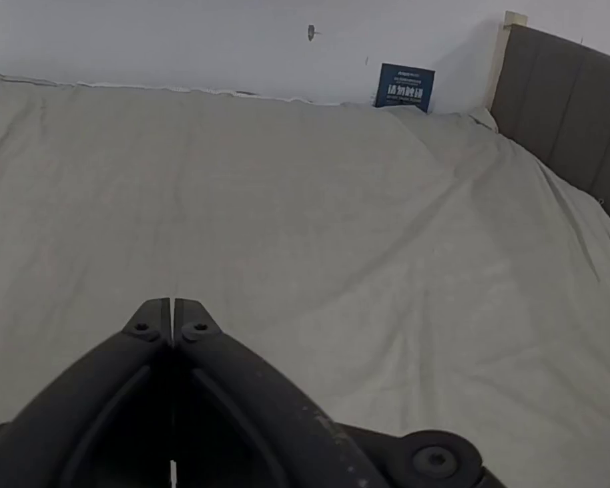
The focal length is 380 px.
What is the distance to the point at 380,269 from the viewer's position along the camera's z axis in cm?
47.8

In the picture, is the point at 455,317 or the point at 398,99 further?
the point at 398,99

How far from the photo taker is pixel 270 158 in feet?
2.166

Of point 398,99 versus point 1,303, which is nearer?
point 1,303

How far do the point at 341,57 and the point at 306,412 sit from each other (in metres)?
1.080

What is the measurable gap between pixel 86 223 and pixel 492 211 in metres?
0.632

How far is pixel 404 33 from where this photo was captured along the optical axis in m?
0.973

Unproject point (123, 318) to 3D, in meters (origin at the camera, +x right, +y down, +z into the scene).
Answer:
(-0.170, 0.081, 0.342)

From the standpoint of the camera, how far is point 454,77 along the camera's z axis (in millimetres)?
1073

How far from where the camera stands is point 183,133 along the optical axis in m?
0.683

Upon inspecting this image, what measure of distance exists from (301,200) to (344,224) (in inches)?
2.97

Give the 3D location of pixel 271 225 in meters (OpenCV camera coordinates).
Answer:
(-0.045, -0.025, 0.509)

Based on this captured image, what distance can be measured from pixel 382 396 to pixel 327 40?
3.024 feet

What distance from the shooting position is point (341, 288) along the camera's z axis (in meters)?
0.444

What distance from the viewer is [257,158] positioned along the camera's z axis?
0.651m

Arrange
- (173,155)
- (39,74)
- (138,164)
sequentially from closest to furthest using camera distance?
(138,164) → (173,155) → (39,74)

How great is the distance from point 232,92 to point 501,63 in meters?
0.814

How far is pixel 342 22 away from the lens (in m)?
0.933

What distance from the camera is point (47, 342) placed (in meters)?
0.293

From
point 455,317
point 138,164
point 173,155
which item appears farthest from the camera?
point 173,155

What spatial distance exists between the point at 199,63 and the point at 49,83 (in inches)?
17.17

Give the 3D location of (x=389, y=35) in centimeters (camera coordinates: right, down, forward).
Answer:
(27.6, -56.4, 97.2)

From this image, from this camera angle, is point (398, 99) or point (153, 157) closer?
point (153, 157)
